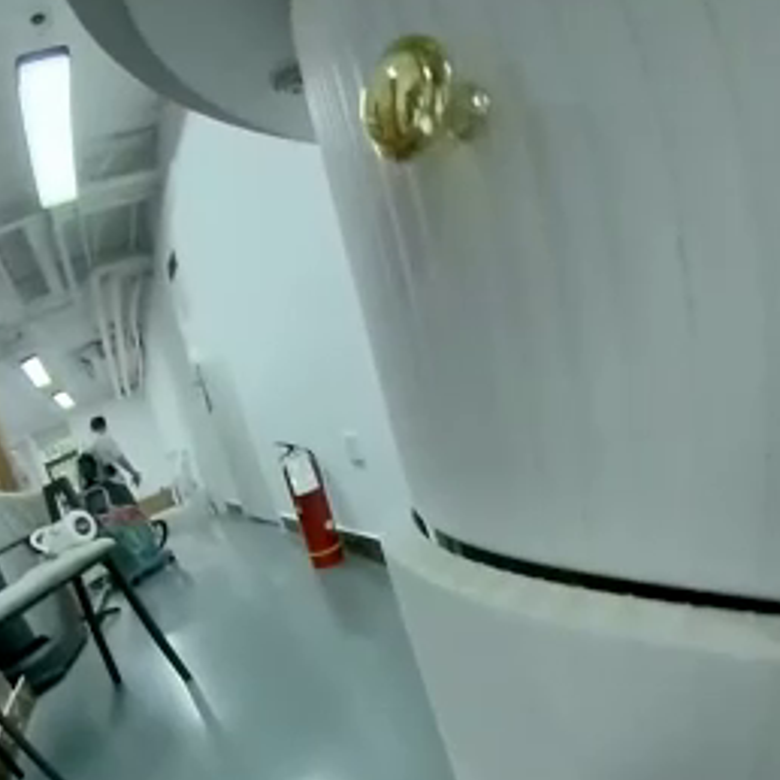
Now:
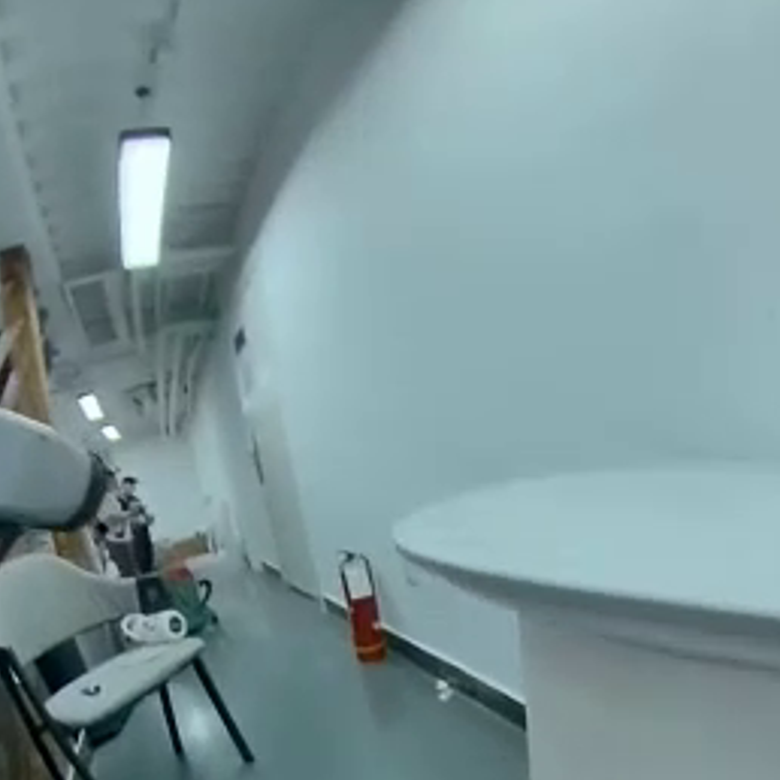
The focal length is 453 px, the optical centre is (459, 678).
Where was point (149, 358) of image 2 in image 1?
[88, 308]
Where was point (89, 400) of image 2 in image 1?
[33, 365]
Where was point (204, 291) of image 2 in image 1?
[133, 225]
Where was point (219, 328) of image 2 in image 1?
[154, 261]
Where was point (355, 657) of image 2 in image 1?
[310, 565]
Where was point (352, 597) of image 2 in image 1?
[298, 495]
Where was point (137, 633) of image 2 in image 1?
[46, 544]
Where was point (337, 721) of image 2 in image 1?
[286, 628]
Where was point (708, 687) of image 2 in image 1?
out of view
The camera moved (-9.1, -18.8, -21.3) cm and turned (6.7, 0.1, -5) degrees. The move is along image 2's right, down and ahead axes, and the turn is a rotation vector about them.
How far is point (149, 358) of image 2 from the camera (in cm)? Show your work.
Match in image 1: (88, 308)
Lens distortion: too large to triangulate
Estimated depth ≈ 312.7 cm
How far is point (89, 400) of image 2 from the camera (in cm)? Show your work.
Match in image 1: (33, 365)
Lens distortion: too large to triangulate
Estimated depth ≈ 327.3 cm
